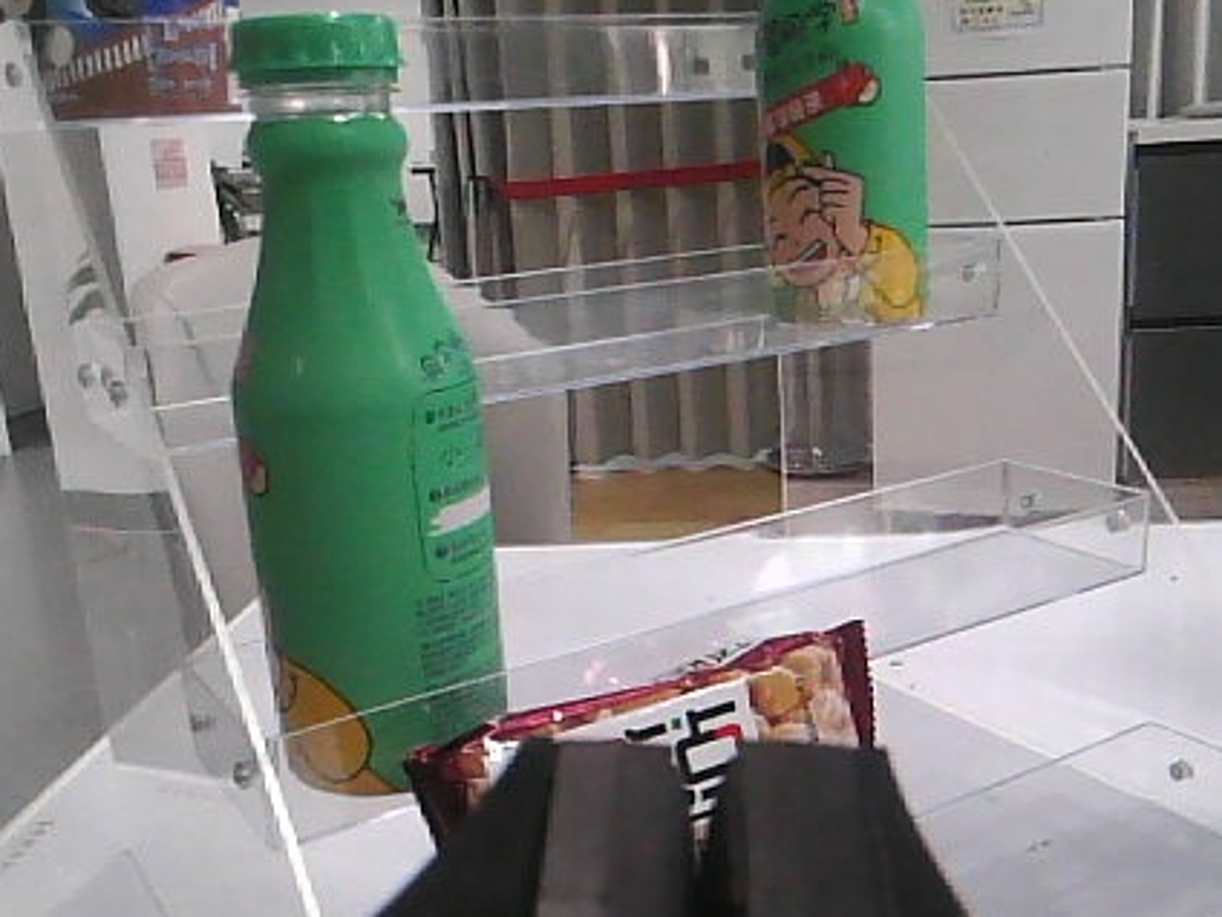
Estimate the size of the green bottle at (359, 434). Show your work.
Actual size ≈ 20.0 cm
Edge pixels: (317, 15), (396, 789)
Size in the image = sqrt((396 - 317)^2 + (789 - 15)^2) = 778 px
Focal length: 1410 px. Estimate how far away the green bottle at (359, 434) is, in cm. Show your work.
Depth = focal length * actual size / size in the image = 1410 * 20.0 / 778 = 36.2 cm
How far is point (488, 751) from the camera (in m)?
0.354
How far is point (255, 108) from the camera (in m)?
0.356
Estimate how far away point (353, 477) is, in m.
0.365
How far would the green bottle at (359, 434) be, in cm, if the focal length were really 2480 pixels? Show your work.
Depth = focal length * actual size / size in the image = 2480 * 20.0 / 778 = 63.8 cm
